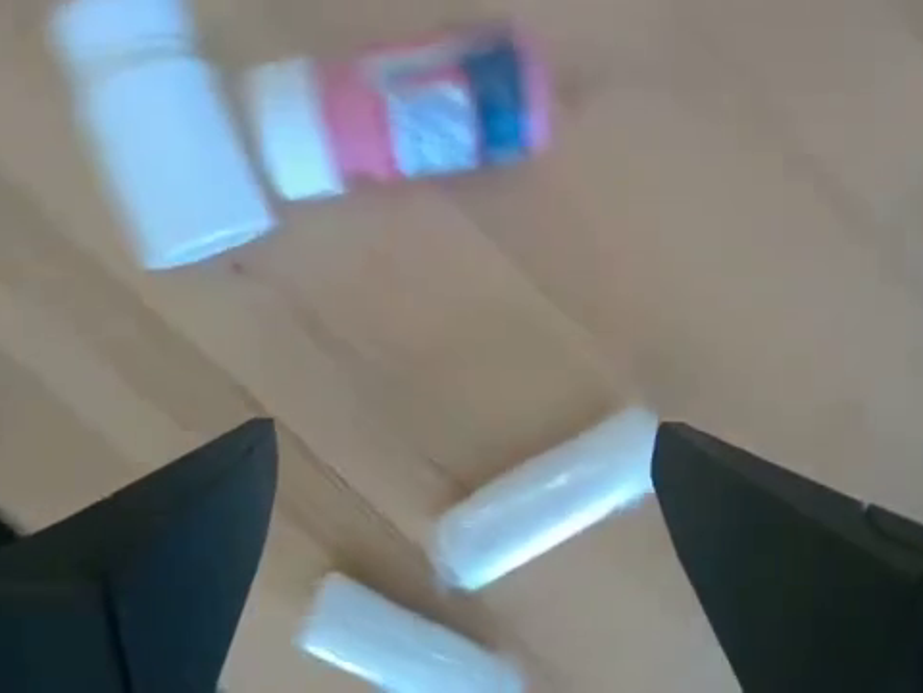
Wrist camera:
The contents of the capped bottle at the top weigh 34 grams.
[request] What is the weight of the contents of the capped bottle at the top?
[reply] The contents weigh 34 grams.
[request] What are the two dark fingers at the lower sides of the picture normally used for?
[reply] Grasping and holding objects.
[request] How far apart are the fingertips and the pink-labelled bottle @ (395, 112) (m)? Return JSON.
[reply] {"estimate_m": 0.095}
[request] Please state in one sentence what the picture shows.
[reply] The picture shows a blurred view past two dark gripper fingers of several bottle-like and cylindrical objects lying on a light wood-patterned surface.
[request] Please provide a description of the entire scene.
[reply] Two bottles lie on a light wood-patterned surface in the upper left, one plain white and the other with a white cap and a pink and blue label. Two white cylindrical objects lie lower down, one of them beside the right-hand dark gripper finger. The image is somewhat blurred, and a dark gripper finger enters from each lower side.
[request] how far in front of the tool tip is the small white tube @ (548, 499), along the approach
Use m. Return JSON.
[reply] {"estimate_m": 0.075}
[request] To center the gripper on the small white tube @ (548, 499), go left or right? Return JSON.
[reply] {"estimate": "right"}
